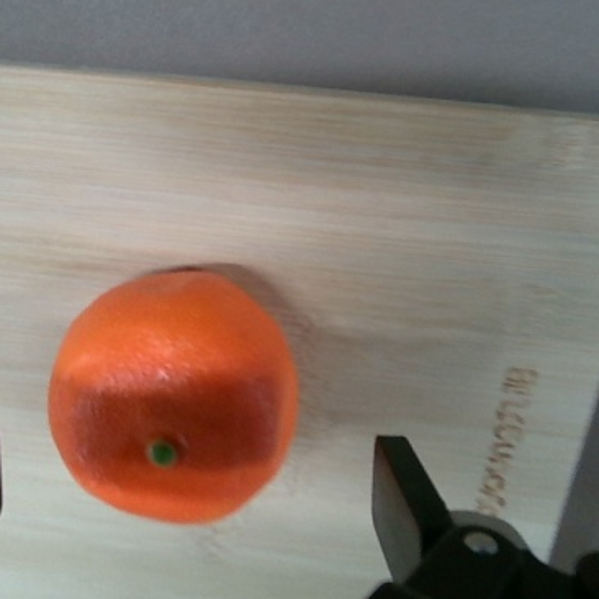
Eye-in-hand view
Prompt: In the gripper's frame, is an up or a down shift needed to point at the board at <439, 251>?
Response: up

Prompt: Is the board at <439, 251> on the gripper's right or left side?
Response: right

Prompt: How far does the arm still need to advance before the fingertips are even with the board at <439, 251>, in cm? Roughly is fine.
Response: around 5 centimetres

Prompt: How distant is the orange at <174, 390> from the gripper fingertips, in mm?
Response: around 20 millimetres

